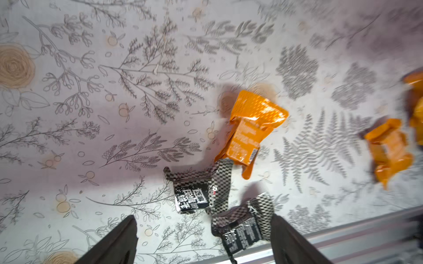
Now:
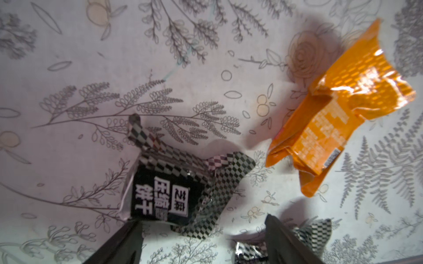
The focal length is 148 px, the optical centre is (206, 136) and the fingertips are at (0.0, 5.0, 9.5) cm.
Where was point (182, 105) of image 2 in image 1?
[167, 142]
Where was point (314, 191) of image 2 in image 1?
[250, 176]
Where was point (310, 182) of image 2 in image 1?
[245, 170]
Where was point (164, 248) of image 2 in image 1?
[170, 226]
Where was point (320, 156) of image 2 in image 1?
[245, 155]
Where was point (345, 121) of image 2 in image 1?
[254, 133]
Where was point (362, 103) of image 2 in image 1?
[264, 121]
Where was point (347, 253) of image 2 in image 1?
[304, 219]
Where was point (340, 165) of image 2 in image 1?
[273, 157]
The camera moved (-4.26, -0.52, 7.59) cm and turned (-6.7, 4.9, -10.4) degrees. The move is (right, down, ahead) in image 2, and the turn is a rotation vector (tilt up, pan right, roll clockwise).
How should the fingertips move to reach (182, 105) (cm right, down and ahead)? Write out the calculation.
Match in image 1: (167, 142)
Lens distortion: small
Corrected for the turn = (167, 142) rotated by (6.7, -4.9, 10.4) degrees = (154, 116)
Parallax in x = 154 − 182 = -28 px
Pixels from centre = 154 − 206 = -52 px
Depth = (focal length × move right − pixels from centre × move ahead) / parallax = (148 × (-4.26) − (-52) × 7.59) / (-28) = (-630.48 − (-394.68)) / (-28) = -235.8 / (-28) = 8.4 cm
Right of the camera = (x − centre x) × depth / focal length = (182 − 206) × 8.4 / 148 = -1.4 cm
Down from the camera = (y − centre y) × depth / focal length = (105 − 136) × 8.4 / 148 = -1.8 cm
From the fingertips = (right, down, depth) − fingertips = (-1.4, -1.8, 8.4) − (0.0, 5.0, 9.5) = (-1.4, -6.8, -1.1) cm
Is that point where the fingertips would close? no
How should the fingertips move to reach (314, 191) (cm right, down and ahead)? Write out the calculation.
Match in image 1: (250, 176)
Lens distortion: small
Corrected for the turn = (250, 176) rotated by (6.7, -4.9, 10.4) degrees = (230, 163)
Parallax in x = 230 − 314 = -84 px
Pixels from centre = 230 − 206 = 24 px
Depth = (focal length × move right − pixels from centre × move ahead) / parallax = (148 × (-4.26) − 24 × 7.59) / (-84) = (-630.48 − 182.16) / (-84) = -812.64 / (-84) = 9.7 cm
Right of the camera ≈ 7.1 cm
Down from the camera ≈ 3.4 cm
From the fingertips = (right, down, depth) − fingertips = (7.1, 3.4, 9.7) − (0.0, 5.0, 9.5) = (7.1, -1.6, 0.2) cm
Is that point where the fingertips would close? no
